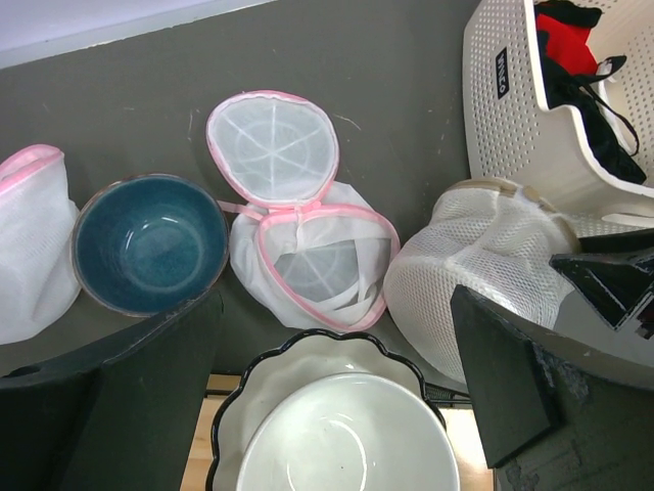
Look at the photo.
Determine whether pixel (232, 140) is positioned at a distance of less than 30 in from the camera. yes
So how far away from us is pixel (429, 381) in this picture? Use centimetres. 46.3 cm
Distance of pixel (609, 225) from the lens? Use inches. 16.3 in
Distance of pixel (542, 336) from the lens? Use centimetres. 9.5 cm
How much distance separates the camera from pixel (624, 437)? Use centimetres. 6.0 cm
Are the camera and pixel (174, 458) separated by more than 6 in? no
